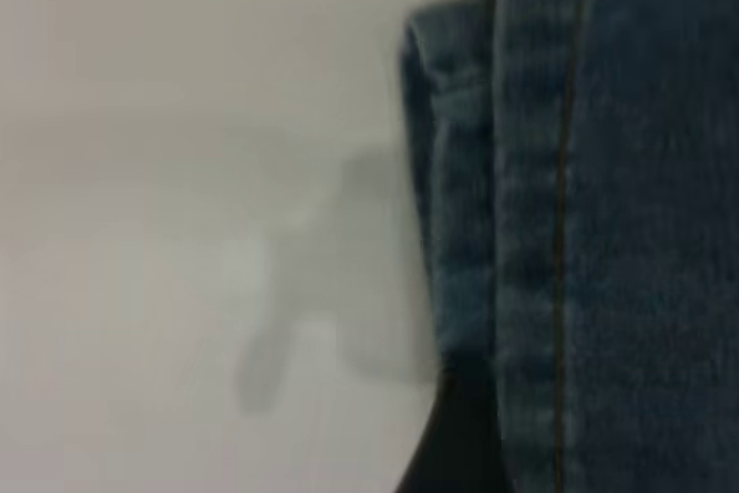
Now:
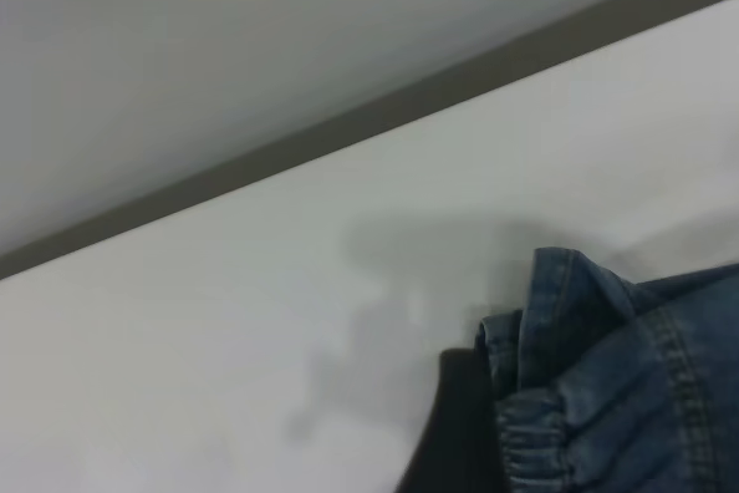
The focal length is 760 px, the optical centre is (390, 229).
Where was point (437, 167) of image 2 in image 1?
out of view
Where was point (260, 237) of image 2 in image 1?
out of view
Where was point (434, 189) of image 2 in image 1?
out of view
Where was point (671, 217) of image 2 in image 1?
out of view
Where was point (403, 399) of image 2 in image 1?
[255, 83]
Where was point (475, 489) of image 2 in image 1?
on the gripper
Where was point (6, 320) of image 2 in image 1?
out of view
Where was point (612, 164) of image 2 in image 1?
out of view
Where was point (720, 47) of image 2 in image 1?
out of view
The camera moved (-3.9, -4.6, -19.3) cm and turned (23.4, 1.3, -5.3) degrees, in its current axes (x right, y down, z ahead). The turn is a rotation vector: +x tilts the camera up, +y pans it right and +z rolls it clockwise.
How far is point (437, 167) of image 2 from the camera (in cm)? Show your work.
Same point in image 1: out of view, so can't triangulate
Estimated depth ≈ 38.6 cm
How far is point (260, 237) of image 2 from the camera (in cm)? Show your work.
Same point in image 1: out of view, so can't triangulate
Estimated depth ≈ 38.0 cm
